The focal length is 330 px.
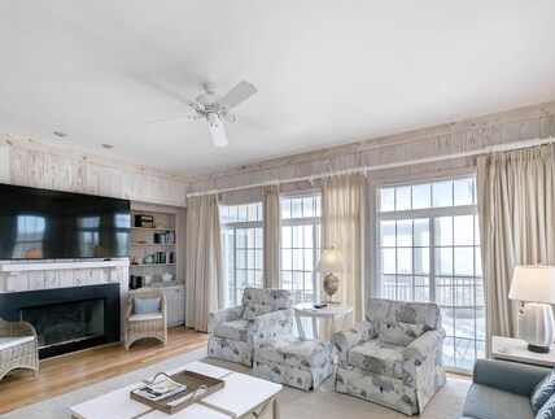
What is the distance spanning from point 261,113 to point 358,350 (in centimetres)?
250

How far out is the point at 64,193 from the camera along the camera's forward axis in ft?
15.3

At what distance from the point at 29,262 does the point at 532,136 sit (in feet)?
19.3

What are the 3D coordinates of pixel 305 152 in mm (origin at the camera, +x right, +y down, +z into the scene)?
(435, -774, 4808)

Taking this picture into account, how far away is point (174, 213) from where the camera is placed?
658cm

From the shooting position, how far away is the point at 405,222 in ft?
12.6

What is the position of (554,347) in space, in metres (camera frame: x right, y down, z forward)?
(2.28, 1.13, 2.36)

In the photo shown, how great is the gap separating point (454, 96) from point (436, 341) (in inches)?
88.2

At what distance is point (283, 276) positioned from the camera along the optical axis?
16.1 ft

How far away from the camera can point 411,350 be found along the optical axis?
8.14 feet

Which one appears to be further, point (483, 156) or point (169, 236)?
point (169, 236)

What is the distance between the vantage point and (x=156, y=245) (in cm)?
629

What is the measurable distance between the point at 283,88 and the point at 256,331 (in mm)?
2482

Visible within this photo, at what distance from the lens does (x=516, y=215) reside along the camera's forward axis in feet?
9.91

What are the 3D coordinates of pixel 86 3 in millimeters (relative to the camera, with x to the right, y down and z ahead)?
(-1028, -1108, 2098)

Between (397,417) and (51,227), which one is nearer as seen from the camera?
(397,417)

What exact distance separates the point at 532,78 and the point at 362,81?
4.57ft

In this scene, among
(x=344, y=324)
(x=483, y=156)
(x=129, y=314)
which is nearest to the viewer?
(x=483, y=156)

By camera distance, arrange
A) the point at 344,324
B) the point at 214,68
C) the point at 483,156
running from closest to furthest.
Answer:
the point at 214,68, the point at 483,156, the point at 344,324

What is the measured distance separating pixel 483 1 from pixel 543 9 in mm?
395

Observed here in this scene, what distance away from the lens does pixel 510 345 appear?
2.43 metres

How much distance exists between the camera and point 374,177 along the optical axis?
13.5 feet

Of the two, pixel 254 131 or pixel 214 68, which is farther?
pixel 254 131
